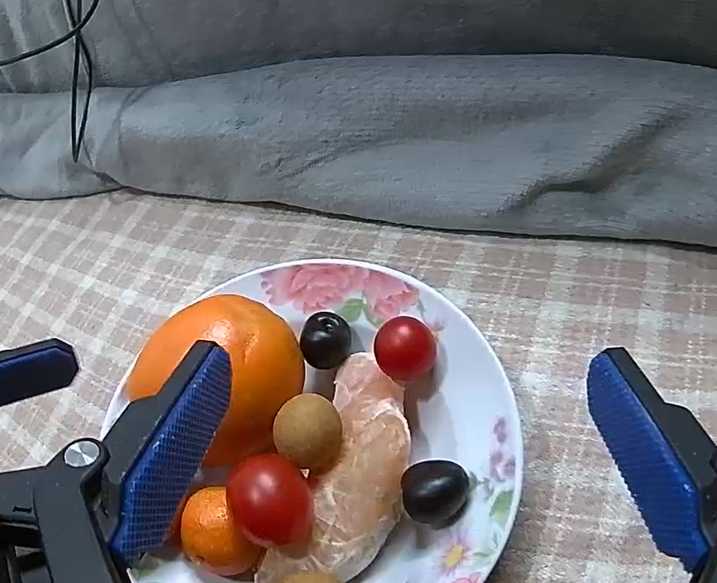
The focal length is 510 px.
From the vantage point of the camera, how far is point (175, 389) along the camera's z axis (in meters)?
0.105

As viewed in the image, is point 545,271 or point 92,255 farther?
point 92,255

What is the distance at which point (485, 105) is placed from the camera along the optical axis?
23.1 cm

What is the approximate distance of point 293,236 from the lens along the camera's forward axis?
11.73 inches

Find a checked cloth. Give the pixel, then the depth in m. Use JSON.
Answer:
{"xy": [691, 354], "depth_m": 0.189}

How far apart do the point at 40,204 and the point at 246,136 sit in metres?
0.268

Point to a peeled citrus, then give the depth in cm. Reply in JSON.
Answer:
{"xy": [369, 470], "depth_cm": 17.1}

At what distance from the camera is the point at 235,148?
29.0 cm

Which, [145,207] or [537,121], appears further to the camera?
[145,207]

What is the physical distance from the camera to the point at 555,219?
0.237m

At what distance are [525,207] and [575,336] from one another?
69 mm

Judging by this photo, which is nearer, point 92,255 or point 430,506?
point 430,506

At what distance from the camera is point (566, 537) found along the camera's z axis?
0.166 meters

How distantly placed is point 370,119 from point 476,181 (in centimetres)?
6.6

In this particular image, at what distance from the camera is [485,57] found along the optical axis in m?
0.230

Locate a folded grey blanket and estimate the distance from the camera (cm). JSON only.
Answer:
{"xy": [485, 139], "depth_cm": 23.9}

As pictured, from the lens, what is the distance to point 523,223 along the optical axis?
24.4 centimetres

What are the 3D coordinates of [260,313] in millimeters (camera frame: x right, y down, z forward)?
(-38, 9, 195)

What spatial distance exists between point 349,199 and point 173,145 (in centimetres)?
12.9

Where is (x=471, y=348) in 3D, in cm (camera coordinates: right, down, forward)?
(4.3, 2.2, 19.0)
